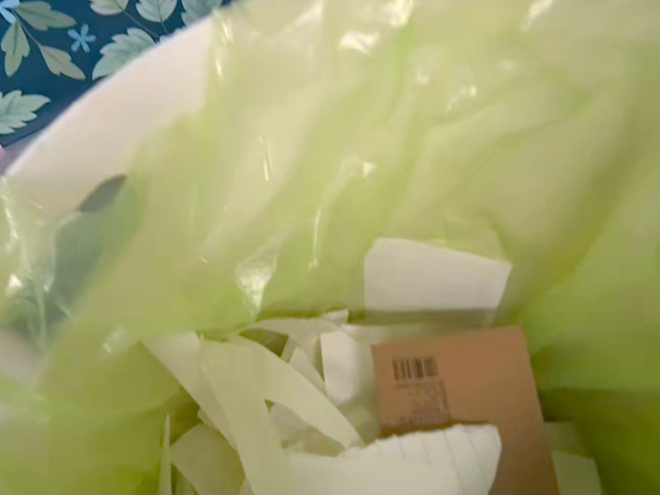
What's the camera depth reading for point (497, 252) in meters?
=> 0.226 m
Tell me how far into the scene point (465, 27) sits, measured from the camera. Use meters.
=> 0.145 m
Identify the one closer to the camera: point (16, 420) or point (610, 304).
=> point (16, 420)
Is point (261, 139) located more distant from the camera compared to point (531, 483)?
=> nope
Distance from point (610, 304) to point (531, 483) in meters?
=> 0.087 m
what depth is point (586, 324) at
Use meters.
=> 0.231 m
